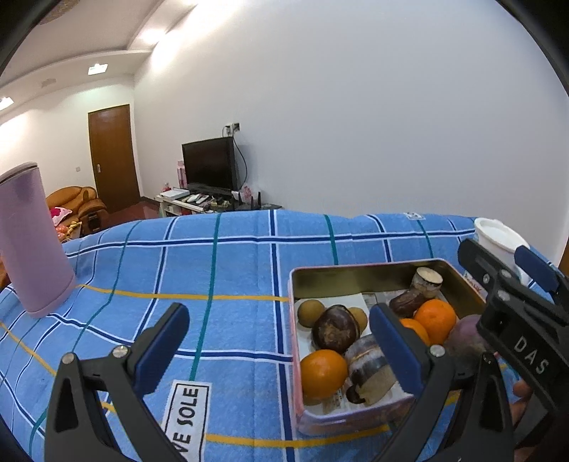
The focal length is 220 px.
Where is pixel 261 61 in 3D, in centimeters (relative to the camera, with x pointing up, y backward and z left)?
(136.1, -120.3, 13.0)

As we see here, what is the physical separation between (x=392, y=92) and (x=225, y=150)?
4.167 feet

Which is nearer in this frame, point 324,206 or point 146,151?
point 324,206

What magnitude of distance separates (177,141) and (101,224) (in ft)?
5.409

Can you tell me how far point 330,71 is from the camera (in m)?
0.981

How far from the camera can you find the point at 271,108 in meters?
1.335

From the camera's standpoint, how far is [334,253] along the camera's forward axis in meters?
0.276

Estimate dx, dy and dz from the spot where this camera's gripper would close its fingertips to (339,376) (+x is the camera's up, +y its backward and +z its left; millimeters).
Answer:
(-60, 0, -43)

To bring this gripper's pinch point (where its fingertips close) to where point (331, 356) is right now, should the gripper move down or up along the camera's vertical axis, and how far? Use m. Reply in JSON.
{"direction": "down", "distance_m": 0.048}

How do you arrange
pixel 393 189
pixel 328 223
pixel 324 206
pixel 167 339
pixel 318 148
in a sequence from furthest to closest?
1. pixel 324 206
2. pixel 318 148
3. pixel 393 189
4. pixel 328 223
5. pixel 167 339

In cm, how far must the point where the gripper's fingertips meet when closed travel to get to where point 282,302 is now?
11.5

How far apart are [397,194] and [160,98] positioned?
3122 millimetres

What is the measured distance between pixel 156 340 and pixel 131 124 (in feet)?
15.580

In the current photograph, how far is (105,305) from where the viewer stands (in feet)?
0.715

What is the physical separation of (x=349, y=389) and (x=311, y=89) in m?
1.463

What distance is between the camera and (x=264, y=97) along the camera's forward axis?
4.347 ft

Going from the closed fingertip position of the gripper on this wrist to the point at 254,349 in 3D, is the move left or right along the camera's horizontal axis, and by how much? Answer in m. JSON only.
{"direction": "left", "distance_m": 0.022}

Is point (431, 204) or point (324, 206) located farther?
point (324, 206)

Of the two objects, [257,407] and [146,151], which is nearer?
[257,407]

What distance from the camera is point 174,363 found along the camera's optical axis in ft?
0.540

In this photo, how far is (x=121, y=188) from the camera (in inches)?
131.78

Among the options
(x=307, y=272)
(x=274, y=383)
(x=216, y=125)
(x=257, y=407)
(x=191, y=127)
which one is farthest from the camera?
(x=191, y=127)

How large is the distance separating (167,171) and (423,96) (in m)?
3.003

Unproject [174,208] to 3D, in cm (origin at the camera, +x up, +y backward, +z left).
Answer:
(36.0, -205.8, 108.1)

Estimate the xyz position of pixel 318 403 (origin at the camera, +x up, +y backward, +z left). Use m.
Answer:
(-0.123, -0.132, -0.031)

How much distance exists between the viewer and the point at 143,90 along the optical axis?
247.2 cm

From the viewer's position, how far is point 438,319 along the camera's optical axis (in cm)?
15.2
